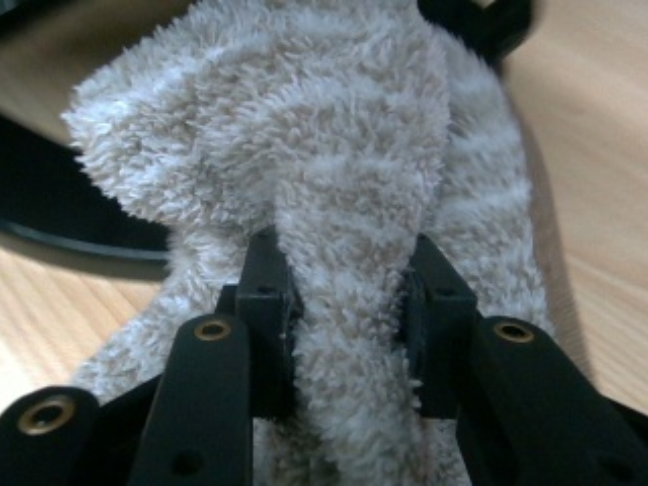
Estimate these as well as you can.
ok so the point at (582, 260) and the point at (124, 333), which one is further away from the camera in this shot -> the point at (582, 260)
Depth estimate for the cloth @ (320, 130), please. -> 3.9 in
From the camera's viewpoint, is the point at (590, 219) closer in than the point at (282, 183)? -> no
